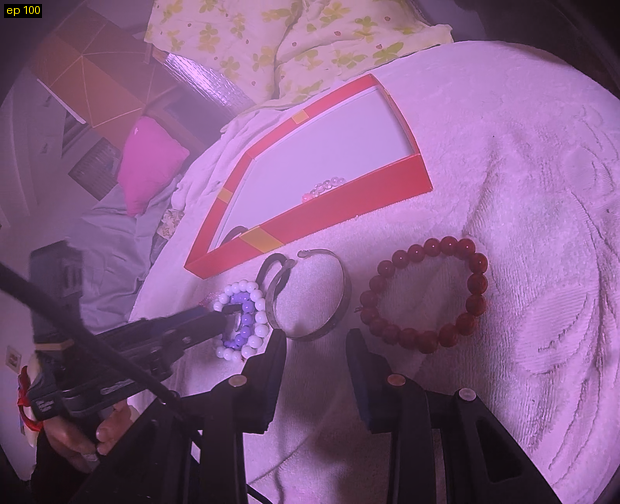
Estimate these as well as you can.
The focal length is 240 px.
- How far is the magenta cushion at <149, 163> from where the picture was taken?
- I'd say 0.701 m.
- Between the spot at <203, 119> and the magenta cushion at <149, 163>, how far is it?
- roughly 0.369 m
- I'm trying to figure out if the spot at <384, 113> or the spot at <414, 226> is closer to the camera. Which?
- It looks like the spot at <414, 226> is nearer.
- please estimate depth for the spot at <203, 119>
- 0.874 m or so.
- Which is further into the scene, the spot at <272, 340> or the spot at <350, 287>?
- That's the spot at <350, 287>.
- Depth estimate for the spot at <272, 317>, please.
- Its depth is about 0.163 m.
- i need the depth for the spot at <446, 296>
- Around 0.099 m.
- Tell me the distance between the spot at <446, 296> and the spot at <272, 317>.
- They're about 0.113 m apart.
